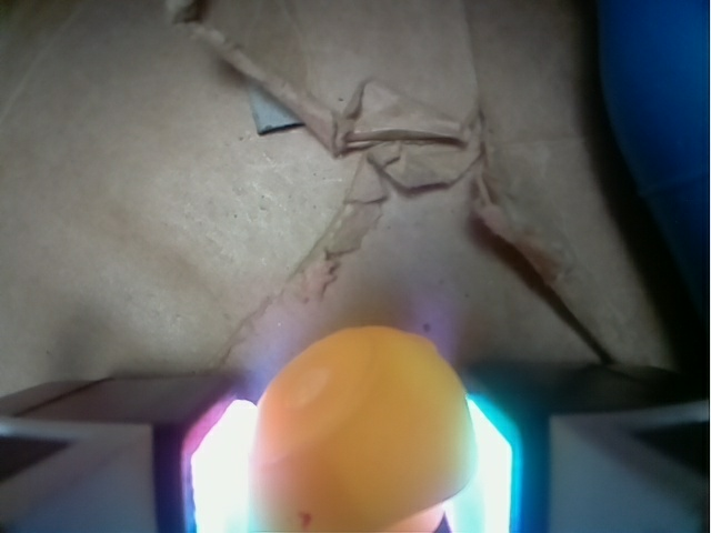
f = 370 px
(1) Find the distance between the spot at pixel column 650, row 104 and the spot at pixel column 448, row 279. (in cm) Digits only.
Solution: 3.7
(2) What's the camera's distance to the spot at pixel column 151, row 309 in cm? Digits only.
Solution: 6.1
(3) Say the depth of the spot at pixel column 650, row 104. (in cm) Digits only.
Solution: 4.4
